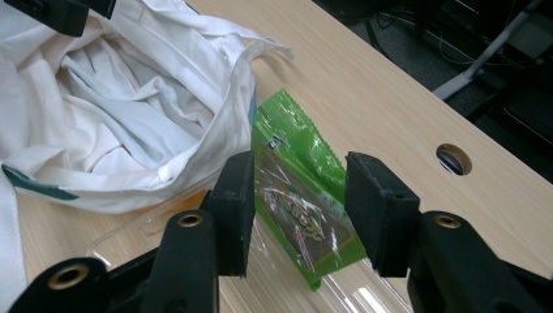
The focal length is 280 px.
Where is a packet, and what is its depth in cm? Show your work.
Location: (294, 196)
Endpoints: (254, 125), (352, 262)
Size in pixels = √((352 - 254)² + (262 - 125)²) = 168 px
Real size ≈ 10.8 cm
Distance from the camera = focal length · real size / size in pixels = 280 · 10.8 / 168 = 18.0 cm
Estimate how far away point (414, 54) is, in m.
1.51
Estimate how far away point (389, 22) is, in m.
1.64
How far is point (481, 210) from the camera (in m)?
0.34
